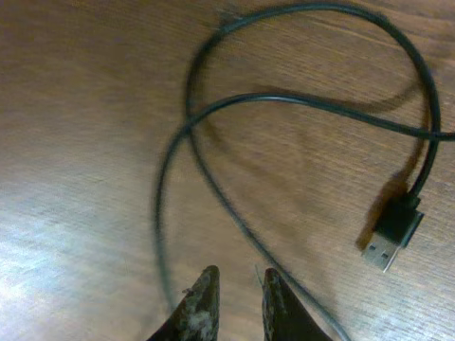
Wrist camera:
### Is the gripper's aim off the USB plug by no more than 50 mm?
Nope.

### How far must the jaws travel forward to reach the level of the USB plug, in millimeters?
39

